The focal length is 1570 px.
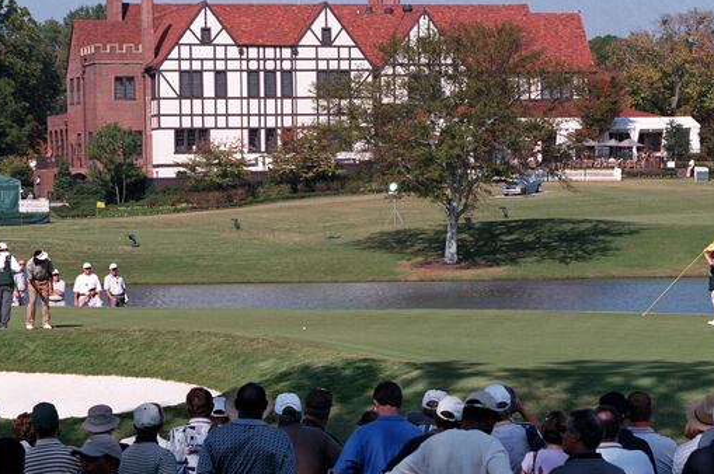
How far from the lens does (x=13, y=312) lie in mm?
36889

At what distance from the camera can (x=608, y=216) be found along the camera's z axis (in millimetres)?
76100

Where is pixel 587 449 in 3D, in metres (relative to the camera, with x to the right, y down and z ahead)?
(1.45, 1.34, 9.85)

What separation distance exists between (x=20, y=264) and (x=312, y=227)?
35386mm

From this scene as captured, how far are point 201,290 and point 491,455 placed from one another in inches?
1808

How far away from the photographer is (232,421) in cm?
1141

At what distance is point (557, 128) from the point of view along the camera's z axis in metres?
62.7

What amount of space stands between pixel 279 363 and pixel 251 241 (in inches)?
1704

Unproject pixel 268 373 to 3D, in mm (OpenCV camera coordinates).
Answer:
(-1363, 2110, 24186)

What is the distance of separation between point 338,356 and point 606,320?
36.7 ft

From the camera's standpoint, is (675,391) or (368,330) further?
(368,330)

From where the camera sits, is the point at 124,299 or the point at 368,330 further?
the point at 124,299

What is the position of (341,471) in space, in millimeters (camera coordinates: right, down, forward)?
(-111, 1686, 11247)

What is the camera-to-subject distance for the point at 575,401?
18755mm

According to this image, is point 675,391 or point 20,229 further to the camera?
point 20,229

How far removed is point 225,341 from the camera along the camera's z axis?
27.5 meters

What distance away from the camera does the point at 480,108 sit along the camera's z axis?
196ft

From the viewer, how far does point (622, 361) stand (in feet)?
76.7

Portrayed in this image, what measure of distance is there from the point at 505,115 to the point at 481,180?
271 centimetres

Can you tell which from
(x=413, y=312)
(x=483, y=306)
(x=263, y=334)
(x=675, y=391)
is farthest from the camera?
(x=483, y=306)

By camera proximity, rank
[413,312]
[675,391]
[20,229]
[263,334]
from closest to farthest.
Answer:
[675,391]
[263,334]
[413,312]
[20,229]

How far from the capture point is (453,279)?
57.8m

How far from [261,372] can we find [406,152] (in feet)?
118
